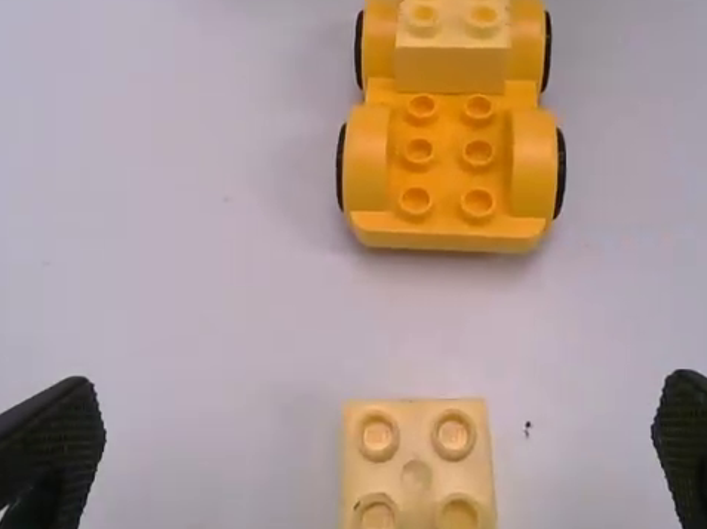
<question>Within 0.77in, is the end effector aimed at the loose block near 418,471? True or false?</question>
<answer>False.</answer>
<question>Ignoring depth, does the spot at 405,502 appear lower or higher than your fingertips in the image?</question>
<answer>The spot at 405,502 is lower in the image.</answer>
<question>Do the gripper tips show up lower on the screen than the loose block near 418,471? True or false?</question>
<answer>False.</answer>
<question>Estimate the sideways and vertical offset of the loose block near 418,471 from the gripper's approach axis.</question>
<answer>You'd move 0.3in to the right and 1.2in down.</answer>
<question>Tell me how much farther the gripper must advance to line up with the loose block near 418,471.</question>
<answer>Roughly 0.5in ahead of the tips.</answer>
